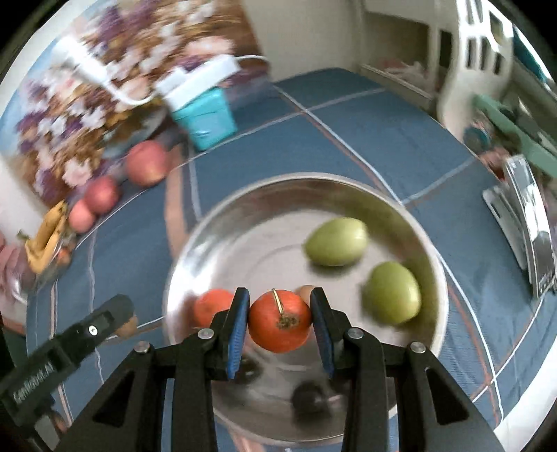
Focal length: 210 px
Report the depth value at the orange fruit at 279,321.
9.8 cm
Estimate the camera's range to the point at 147,279.
21.7 cm
From the camera's point of view, is the point at 252,96 or the point at 274,347 farther away?
the point at 252,96
